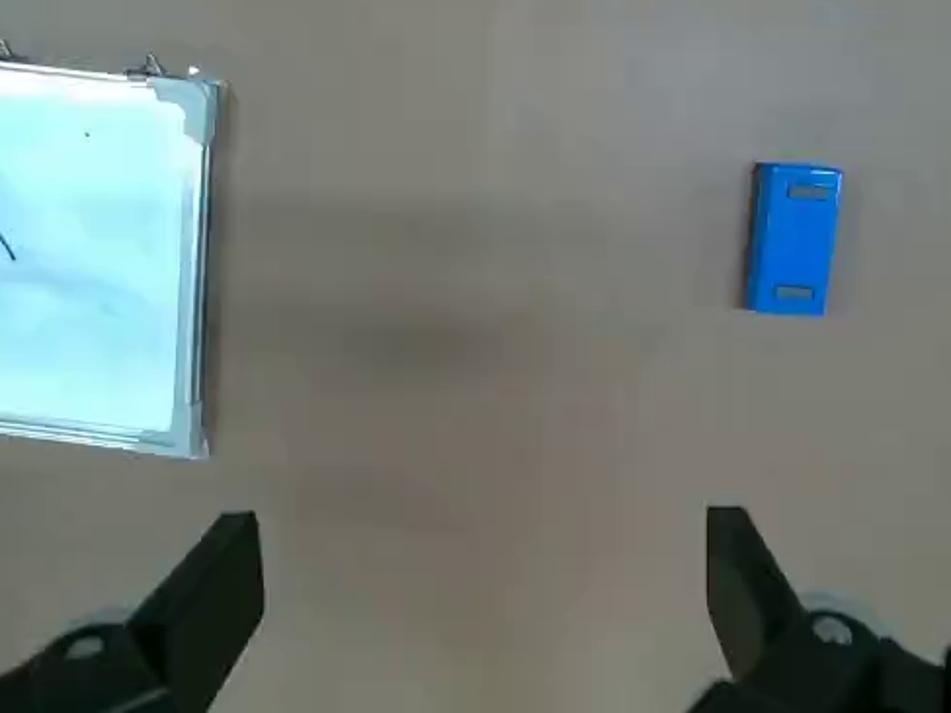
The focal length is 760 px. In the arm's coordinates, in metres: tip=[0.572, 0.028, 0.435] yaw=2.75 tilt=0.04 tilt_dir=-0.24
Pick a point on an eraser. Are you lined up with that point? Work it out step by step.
Eraser: at (797, 239)
Going straight down, the gripper lands at: (546, 250)
Gap right in the image ≈ 0.180 m
Gap up in the image ≈ 0.013 m
Image right, in the arm's axes = (cos(yaw), sin(yaw)) = (cos(2.75), sin(2.75)) = (-0.924, 0.382)
Image up, in the arm's axes = (-sin(yaw), cos(yaw)) = (-0.382, -0.924)
Move = gap right × image right + gap up × image up = 0.180 × (-0.924, 0.382) + 0.013 × (-0.382, -0.924) = (-0.171, 0.057) m
Target = tip + move = (0.572, 0.028) + (-0.171, 0.057) = (0.401, 0.085) m
Distance to move = √((-0.171)² + 0.057²) = 0.180 m
Lined up (within 0.02 m)? 0.180 ≥ 0.02, so no
